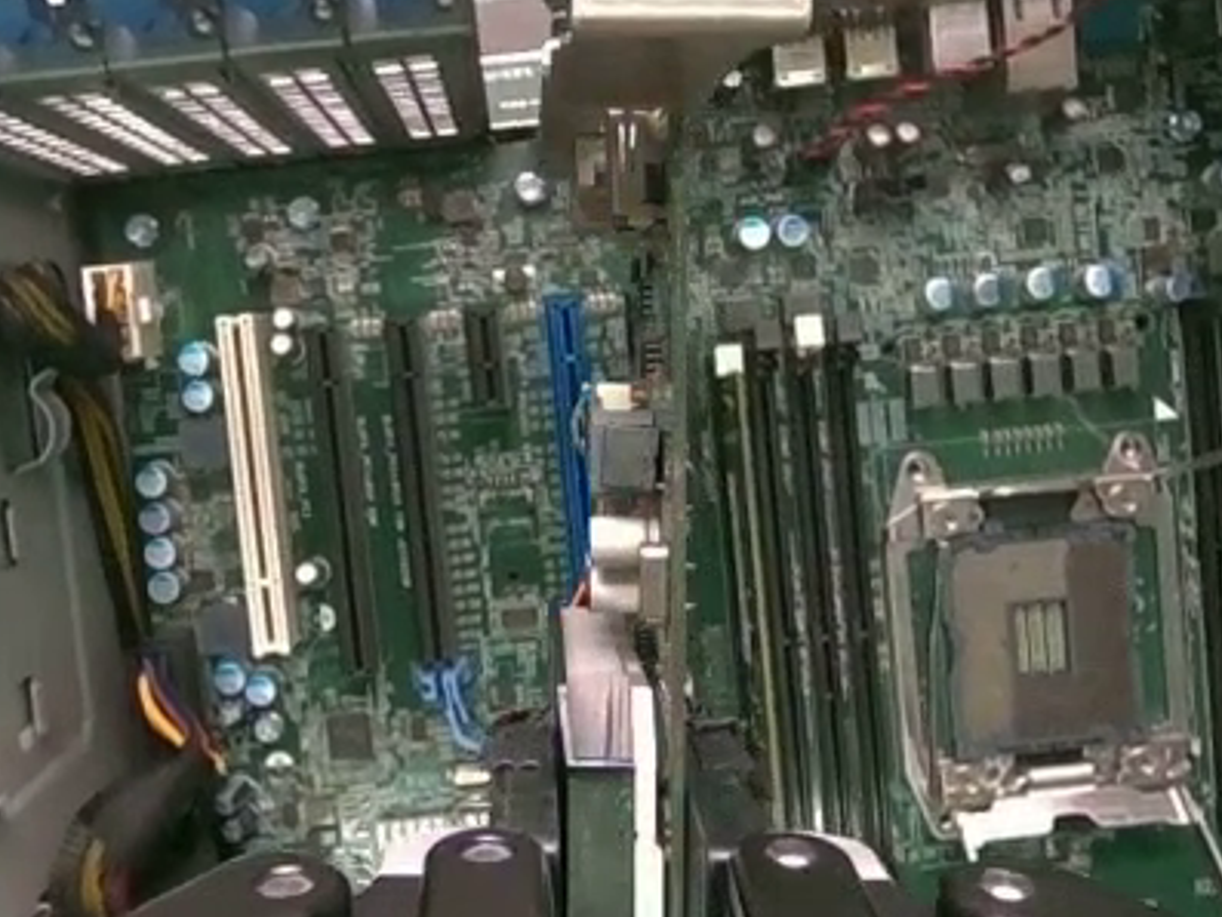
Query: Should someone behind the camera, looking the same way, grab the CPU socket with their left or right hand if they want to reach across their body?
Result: left
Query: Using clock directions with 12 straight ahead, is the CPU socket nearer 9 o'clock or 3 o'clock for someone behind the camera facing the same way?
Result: 3 o'clock
